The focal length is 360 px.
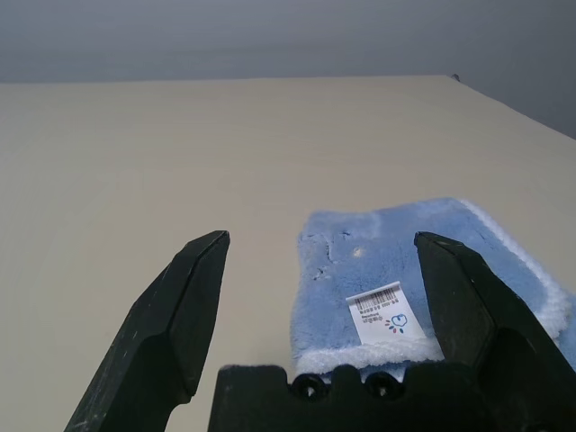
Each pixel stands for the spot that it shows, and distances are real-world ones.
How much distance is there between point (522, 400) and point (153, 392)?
7.5cm

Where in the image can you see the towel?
(389, 247)

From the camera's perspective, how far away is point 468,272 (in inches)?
3.48

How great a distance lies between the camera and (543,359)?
0.066m

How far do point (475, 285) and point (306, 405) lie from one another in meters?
0.051

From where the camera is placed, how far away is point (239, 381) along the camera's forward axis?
63mm

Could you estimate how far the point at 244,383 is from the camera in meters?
0.062

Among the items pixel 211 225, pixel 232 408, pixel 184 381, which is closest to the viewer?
pixel 232 408

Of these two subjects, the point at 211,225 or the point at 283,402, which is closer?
the point at 283,402

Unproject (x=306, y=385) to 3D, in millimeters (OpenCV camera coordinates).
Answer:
(4, 31, 65)

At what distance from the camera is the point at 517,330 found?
0.072 meters

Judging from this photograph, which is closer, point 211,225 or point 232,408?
point 232,408

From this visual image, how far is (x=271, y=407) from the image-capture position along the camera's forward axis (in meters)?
0.058

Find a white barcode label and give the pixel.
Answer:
(382, 315)

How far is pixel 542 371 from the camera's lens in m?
0.065

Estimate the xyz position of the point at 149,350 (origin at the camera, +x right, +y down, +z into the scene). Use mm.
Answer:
(-28, 28, 75)

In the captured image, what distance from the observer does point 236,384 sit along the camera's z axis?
62 mm
